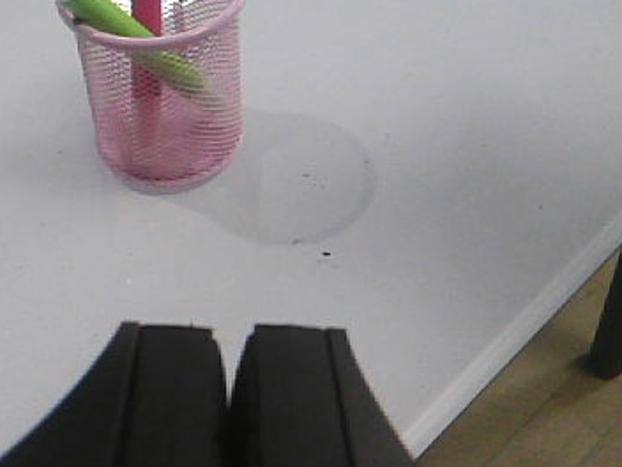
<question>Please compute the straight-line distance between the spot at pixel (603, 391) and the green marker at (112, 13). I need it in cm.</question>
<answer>They're about 106.5 cm apart.</answer>
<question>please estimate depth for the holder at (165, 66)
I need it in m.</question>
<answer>0.381 m.</answer>
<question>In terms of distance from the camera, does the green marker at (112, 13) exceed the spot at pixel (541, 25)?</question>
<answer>No</answer>
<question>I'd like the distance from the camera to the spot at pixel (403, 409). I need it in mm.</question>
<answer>I'd say 373 mm.</answer>
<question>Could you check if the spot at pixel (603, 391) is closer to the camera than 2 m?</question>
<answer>Yes</answer>
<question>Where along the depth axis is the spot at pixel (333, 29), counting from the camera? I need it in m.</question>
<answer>I'd say 0.529 m.</answer>
